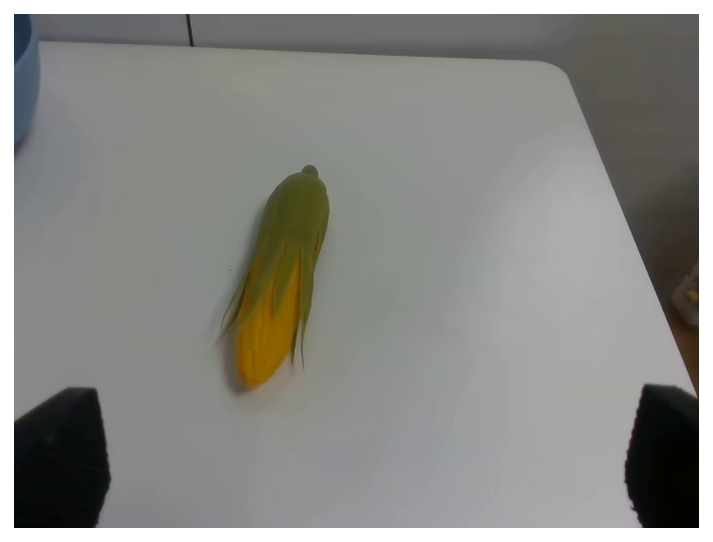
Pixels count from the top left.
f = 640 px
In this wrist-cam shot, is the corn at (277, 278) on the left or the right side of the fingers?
Left

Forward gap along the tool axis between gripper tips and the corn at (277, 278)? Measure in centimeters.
29.4 cm

